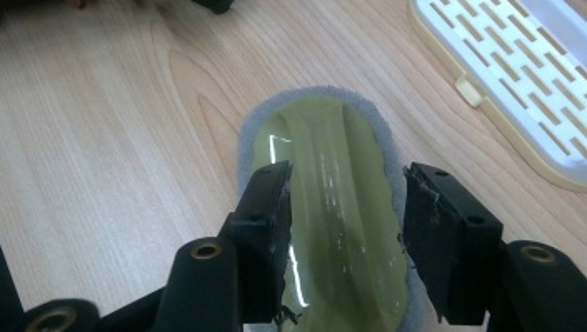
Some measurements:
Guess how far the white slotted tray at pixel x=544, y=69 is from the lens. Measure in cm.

Approximately 19.9 cm

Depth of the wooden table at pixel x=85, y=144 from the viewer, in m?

Approximately 0.207 m

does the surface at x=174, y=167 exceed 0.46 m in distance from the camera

No

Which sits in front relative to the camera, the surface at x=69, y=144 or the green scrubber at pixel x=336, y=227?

The green scrubber at pixel x=336, y=227

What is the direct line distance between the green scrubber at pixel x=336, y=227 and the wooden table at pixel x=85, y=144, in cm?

Approximately 15.2 cm

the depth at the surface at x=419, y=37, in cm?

Approximately 22.5 cm

